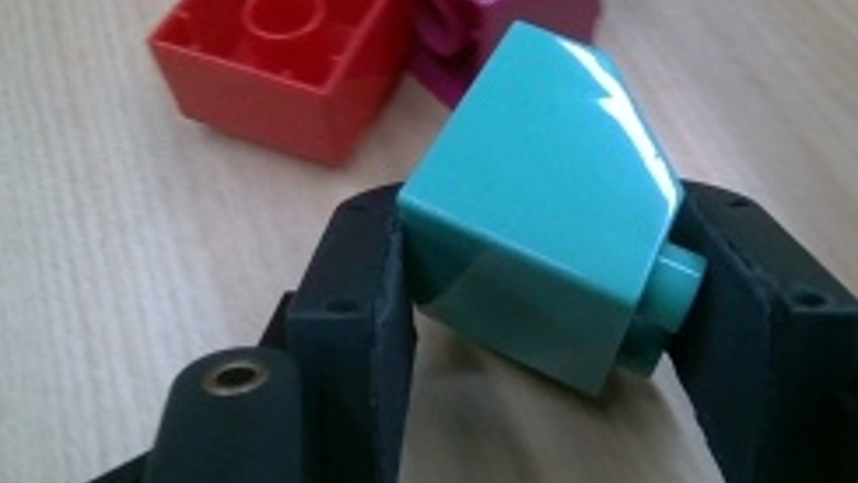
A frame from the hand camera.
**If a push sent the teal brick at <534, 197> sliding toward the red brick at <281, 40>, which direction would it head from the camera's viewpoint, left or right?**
left

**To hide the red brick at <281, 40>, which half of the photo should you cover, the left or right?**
left

